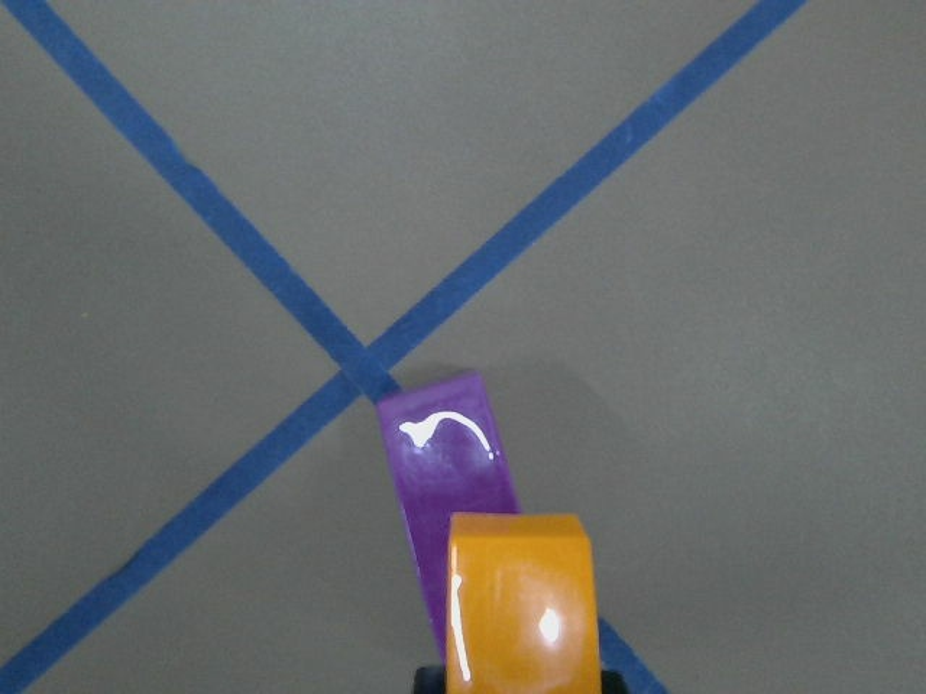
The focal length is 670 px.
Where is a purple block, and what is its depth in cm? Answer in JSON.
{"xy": [446, 463], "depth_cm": 19.1}
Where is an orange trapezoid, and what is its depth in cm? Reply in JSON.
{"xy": [521, 599], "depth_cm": 13.9}
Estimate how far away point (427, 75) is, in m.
0.205
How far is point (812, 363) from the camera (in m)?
0.213
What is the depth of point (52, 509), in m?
0.205
